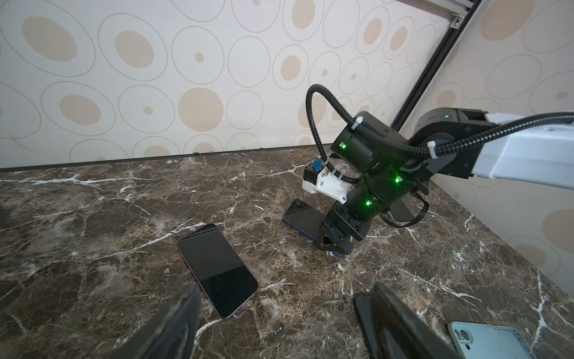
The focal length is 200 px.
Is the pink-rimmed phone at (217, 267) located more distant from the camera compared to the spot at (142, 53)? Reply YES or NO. NO
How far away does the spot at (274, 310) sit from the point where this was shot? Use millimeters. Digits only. 314
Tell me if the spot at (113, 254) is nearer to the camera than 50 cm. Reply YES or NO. YES
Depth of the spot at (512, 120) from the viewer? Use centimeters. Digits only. 21.3
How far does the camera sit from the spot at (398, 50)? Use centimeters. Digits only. 62.6
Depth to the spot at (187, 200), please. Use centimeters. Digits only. 41.9
